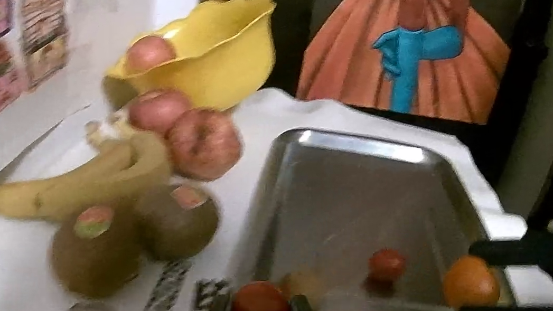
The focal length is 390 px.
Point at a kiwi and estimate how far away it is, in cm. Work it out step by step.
Location: (176, 217)
Opposite edges: (172, 185), (184, 258)
Span in the image = sqrt((184 - 172)^2 + (258 - 185)^2) = 74 px
Real span: about 4.7 cm
Depth = focal length * real span / span in the image = 390 * 4.7 / 74 = 24.8 cm
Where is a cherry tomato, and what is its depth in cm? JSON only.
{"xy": [387, 264], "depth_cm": 25.5}
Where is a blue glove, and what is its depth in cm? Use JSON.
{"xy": [402, 47], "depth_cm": 81.7}
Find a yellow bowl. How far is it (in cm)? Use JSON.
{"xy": [223, 43], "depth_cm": 35.7}
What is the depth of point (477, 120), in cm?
96.3
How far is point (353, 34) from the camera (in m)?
0.786
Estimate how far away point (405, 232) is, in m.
0.318
